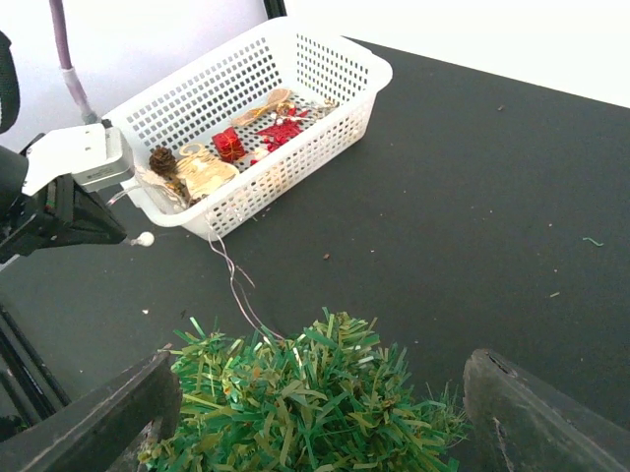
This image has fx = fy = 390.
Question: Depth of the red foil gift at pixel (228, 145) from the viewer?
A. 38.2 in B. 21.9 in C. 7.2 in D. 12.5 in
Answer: B. 21.9 in

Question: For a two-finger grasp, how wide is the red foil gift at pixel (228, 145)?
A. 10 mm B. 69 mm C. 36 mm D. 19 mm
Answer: C. 36 mm

